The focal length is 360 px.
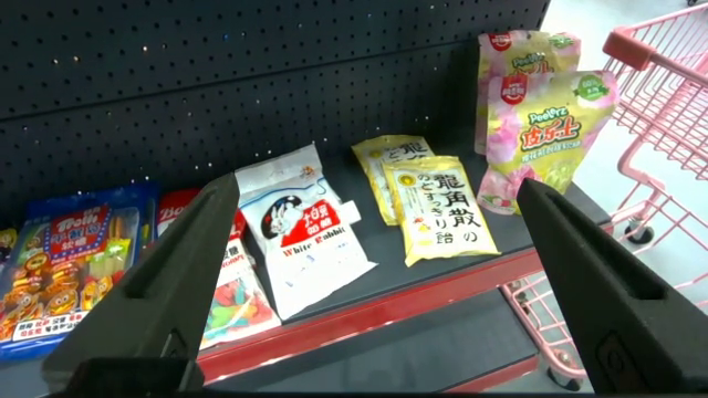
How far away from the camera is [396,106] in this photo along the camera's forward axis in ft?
2.021

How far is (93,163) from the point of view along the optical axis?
512 millimetres

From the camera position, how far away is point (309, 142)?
607mm

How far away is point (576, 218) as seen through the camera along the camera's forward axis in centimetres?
10.4

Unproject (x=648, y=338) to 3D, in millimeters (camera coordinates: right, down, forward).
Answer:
(58, 25, 71)

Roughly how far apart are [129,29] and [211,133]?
0.162 meters

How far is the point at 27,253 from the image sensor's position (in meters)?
0.459

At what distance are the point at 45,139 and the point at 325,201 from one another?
37.3cm

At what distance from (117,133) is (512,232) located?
22.57 inches

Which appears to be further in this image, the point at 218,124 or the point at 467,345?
the point at 467,345

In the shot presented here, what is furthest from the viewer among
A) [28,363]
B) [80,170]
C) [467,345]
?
[467,345]

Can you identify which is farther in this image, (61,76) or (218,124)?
(218,124)

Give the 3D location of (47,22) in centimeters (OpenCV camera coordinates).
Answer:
(-33.2, -20.6, 39.5)

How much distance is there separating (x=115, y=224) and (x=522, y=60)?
2.106 feet

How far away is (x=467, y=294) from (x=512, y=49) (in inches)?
14.93

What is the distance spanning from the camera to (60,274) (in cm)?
44.2

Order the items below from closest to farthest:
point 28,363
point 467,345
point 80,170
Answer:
point 28,363
point 80,170
point 467,345

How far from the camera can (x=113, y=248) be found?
0.468 meters

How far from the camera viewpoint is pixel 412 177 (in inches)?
22.06

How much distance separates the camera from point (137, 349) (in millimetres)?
68

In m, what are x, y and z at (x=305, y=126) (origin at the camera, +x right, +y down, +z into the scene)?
(-0.074, -0.134, 0.584)

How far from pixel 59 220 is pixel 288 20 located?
1.347ft
